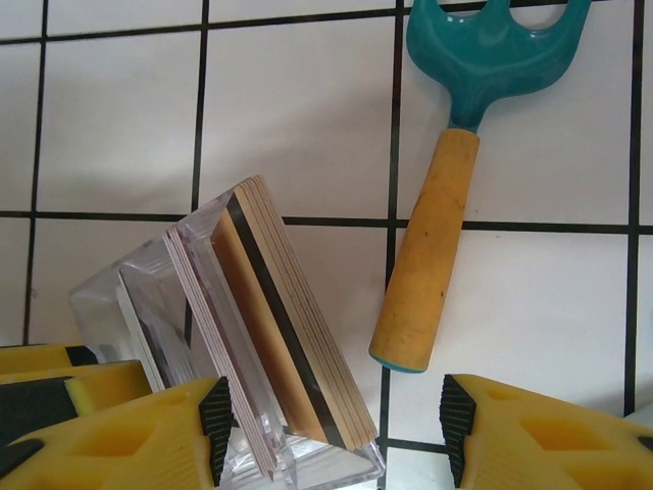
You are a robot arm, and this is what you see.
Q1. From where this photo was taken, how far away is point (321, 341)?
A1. 11.2 centimeters from the camera.

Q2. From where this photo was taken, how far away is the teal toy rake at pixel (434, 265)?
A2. 16.1 centimeters from the camera.

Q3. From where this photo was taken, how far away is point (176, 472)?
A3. 6.5 centimeters from the camera.

